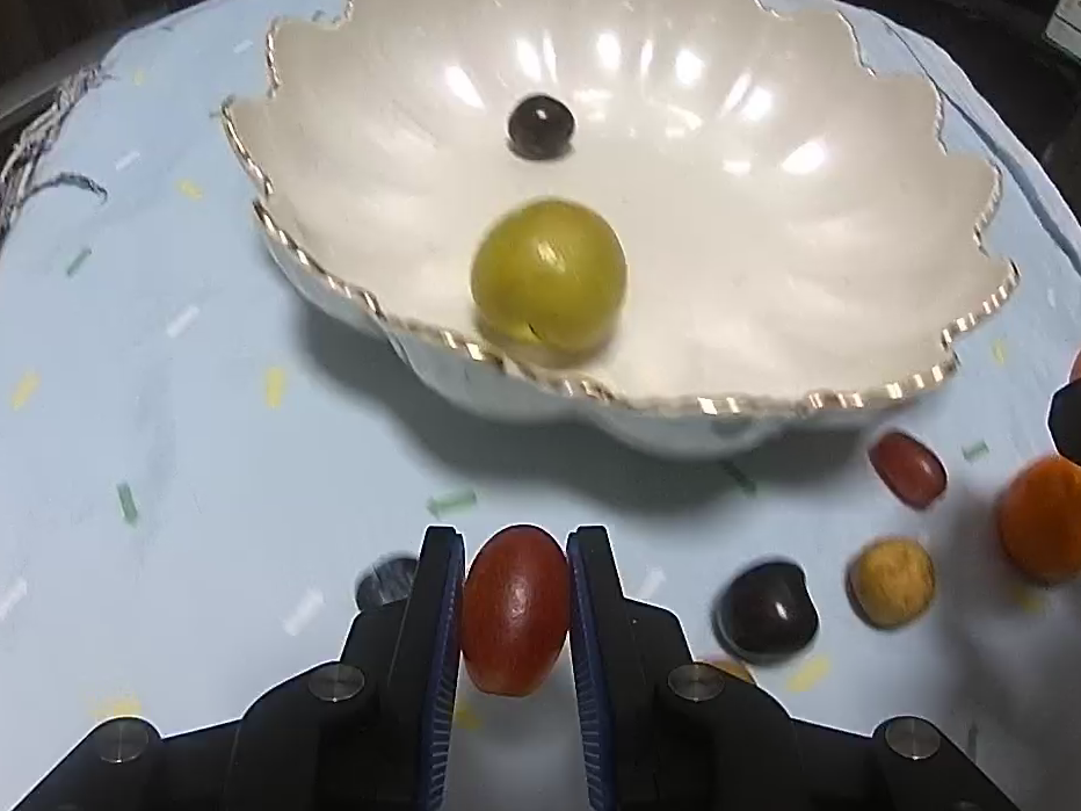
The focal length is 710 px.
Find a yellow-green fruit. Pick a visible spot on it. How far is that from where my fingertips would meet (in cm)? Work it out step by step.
Where the fingertips would meet: at (507, 555), depth ≈ 13.1 cm
Yellow-green fruit: at (551, 261), depth ≈ 20.2 cm
Forward = object depth - fingertip depth = 20.2 - 13.1 = 7.1 cm
Right of the fingertips ≈ 1.2 cm
Down from the fingertips ≈ -6.6 cm
Straight-line distance = √(forward² + right² + down²) = √(7.1² + 1.2² + (-6.6)²) = 9.8 cm
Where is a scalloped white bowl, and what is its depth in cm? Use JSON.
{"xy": [796, 218], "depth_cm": 28.4}
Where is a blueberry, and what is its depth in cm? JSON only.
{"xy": [763, 617], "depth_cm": 17.0}
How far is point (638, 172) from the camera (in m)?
0.297
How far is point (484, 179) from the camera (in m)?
0.287
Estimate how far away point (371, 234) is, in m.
0.252
